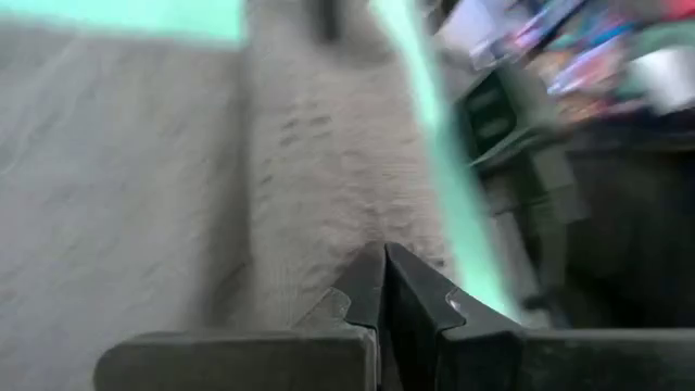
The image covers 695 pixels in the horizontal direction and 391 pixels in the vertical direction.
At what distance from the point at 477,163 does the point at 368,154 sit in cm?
8.1

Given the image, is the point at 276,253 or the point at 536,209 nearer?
the point at 276,253

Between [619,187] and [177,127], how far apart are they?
1.577ft

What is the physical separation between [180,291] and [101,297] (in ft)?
0.08

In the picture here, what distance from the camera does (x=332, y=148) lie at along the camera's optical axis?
123mm

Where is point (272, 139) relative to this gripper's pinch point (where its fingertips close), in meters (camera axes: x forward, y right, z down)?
(0.016, -0.038, -0.040)

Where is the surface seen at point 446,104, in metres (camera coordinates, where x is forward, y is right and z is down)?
(0.217, 0.060, -0.059)

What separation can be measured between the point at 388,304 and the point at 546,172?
10.6 centimetres

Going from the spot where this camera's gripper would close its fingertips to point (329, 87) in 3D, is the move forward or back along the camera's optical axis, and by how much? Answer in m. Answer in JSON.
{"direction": "forward", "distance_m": 0.027}

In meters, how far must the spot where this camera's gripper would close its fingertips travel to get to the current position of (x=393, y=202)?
0.02

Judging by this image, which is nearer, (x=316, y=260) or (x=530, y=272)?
(x=316, y=260)

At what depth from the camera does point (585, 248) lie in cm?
43.1

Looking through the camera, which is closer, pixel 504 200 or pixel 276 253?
pixel 276 253

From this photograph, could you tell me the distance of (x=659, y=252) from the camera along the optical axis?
399 millimetres

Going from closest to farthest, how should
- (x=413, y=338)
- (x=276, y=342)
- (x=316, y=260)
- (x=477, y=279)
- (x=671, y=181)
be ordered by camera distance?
(x=276, y=342), (x=413, y=338), (x=316, y=260), (x=477, y=279), (x=671, y=181)

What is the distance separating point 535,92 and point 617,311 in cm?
43.1

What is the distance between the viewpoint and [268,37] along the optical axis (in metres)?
0.14

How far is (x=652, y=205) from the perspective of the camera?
40.8 cm

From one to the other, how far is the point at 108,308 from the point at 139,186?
49 mm

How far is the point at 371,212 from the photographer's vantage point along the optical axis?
113 mm

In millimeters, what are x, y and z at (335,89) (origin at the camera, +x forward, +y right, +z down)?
(137, -6, -43)

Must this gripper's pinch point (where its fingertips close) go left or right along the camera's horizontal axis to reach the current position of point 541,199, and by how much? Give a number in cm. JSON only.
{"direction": "right", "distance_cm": 7.4}

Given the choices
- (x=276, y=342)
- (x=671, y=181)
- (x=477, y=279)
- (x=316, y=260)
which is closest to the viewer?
(x=276, y=342)

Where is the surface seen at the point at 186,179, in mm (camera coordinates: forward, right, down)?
(151, -71, -8)

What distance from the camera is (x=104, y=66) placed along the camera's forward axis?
6.49 inches

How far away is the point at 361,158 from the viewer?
122 mm

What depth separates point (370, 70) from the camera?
0.14 metres
